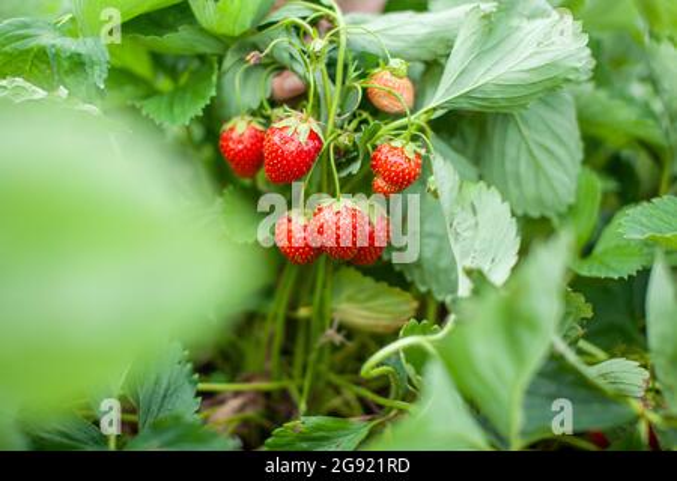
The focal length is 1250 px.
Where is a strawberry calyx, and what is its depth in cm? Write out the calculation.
Pixel: (300, 127)
Edges: (276, 122), (321, 131)
Apparent span = sqrt((321 - 276)^2 + (131 - 122)^2) = 46 px
Real span ≈ 2.4 cm
Depth = focal length * real span / apparent span = 1250 * 2.4 / 46 = 65.2 cm
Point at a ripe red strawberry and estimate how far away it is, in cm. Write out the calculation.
Pixel: (291, 149)
Edges: (273, 182), (307, 119)
Apparent span = sqrt((307 - 273)^2 + (182 - 119)^2) = 72 px
Real span ≈ 3.7 cm
Depth = focal length * real span / apparent span = 1250 * 3.7 / 72 = 64.2 cm
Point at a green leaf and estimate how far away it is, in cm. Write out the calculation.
Pixel: (509, 337)
Edges: (480, 411), (557, 238)
Apparent span = sqrt((557 - 480)^2 + (411 - 238)^2) = 189 px
Real span ≈ 7.5 cm
Depth = focal length * real span / apparent span = 1250 * 7.5 / 189 = 49.6 cm
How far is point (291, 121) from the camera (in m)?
0.642
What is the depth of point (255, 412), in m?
0.761
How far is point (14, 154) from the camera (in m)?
0.407
